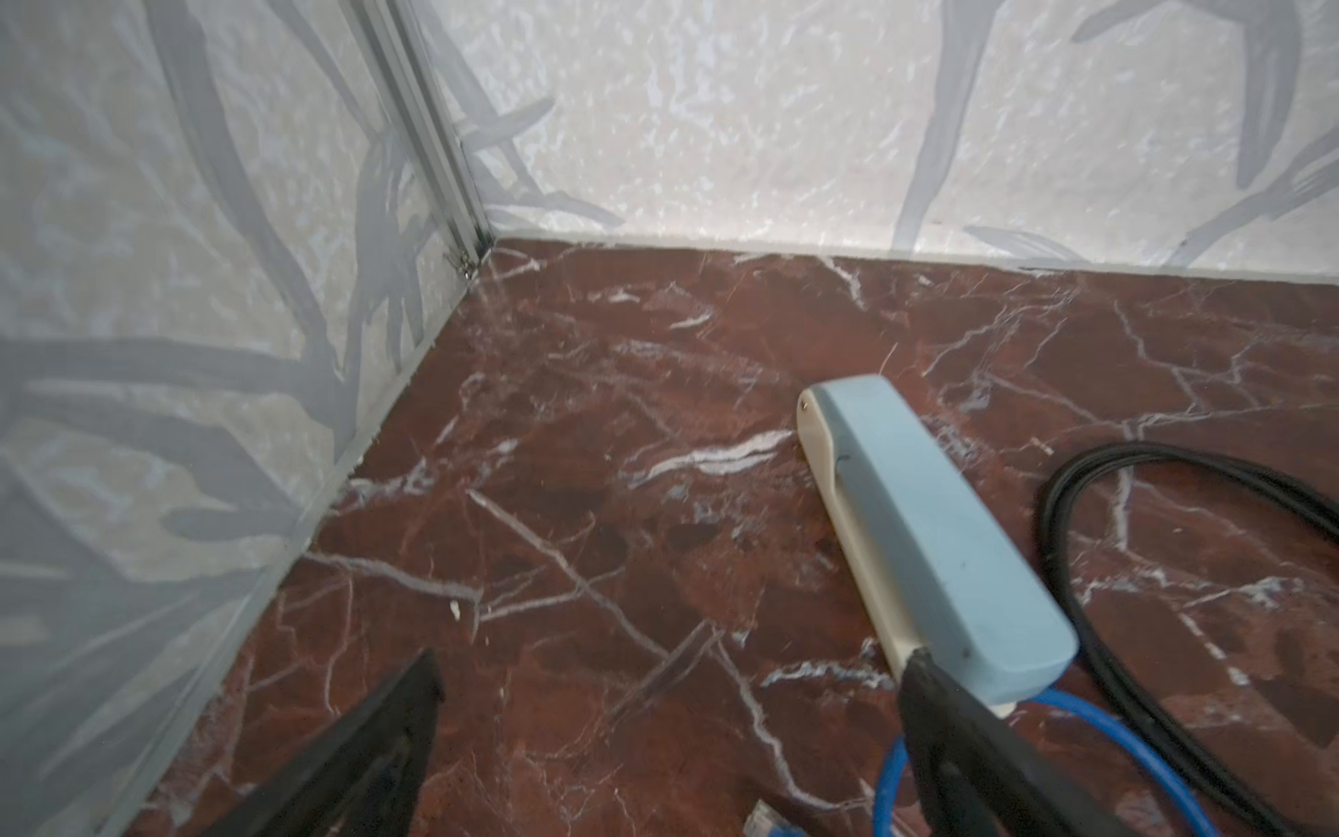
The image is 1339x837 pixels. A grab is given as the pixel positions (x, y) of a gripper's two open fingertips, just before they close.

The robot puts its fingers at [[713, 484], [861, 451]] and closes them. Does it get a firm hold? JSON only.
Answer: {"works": false, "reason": "finger_hits_object"}

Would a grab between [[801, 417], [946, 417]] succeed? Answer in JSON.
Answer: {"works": false, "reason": "off_balance"}

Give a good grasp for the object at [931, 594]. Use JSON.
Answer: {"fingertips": [[843, 624], [1030, 560]]}

